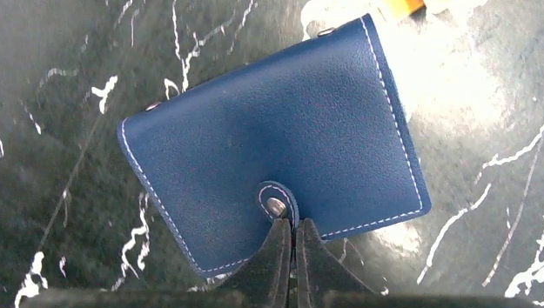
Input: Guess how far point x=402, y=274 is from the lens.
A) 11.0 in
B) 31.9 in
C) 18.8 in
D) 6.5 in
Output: D
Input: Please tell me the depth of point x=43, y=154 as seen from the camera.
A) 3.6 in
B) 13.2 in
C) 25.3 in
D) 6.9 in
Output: D
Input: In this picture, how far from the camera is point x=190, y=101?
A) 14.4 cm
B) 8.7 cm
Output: A
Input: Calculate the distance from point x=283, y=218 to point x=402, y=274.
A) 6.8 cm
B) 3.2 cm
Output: A
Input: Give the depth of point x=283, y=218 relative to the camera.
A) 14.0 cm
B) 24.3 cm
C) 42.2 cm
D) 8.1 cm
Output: A
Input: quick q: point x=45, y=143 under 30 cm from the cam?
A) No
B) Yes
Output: B
